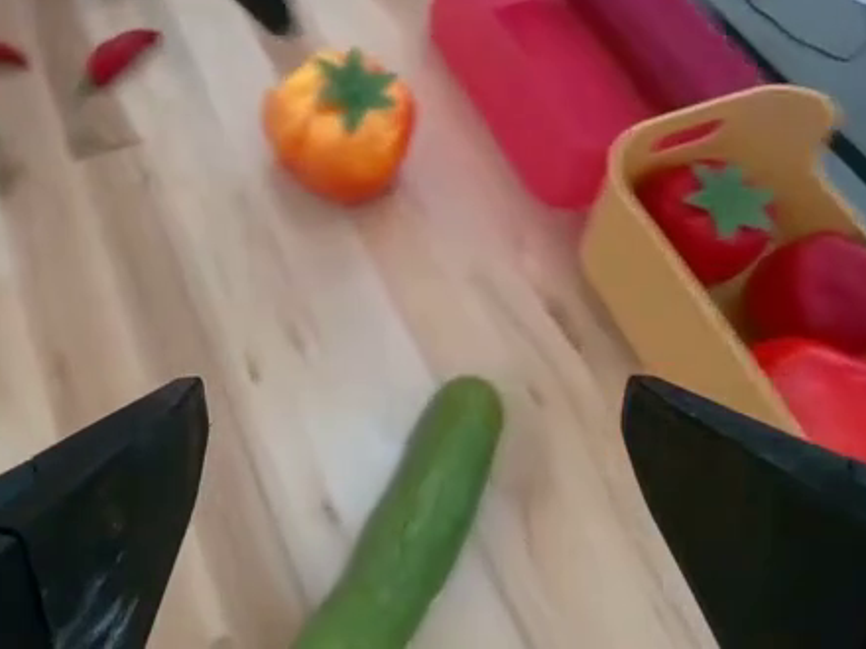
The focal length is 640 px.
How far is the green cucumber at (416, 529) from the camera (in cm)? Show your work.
True size ≈ 3.7 cm
Opposite edges: (377, 507), (459, 553)
Apparent size = √((459 − 377)² + (553 − 507)²) = 94 px
Depth = focal length × true size ÷ apparent size = 640 × 3.7 ÷ 94 = 25.2 cm
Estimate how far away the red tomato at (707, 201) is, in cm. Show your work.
True size ≈ 5.8 cm
Opposite edges: (681, 166), (753, 262)
Apparent size = √((753 − 681)² + (262 − 166)²) = 120 px
Depth = focal length × true size ÷ apparent size = 640 × 5.8 ÷ 120 = 30.9 cm
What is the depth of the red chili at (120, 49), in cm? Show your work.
True size ≈ 5.0 cm
Opposite edges: (83, 81), (145, 29)
Apparent size = √((145 − 83)² + (81 − 29)²) = 81 px
Depth = focal length × true size ÷ apparent size = 640 × 5.0 ÷ 81 = 39.5 cm
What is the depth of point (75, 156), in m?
0.36
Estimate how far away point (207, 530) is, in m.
0.28
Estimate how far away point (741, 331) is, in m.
0.34
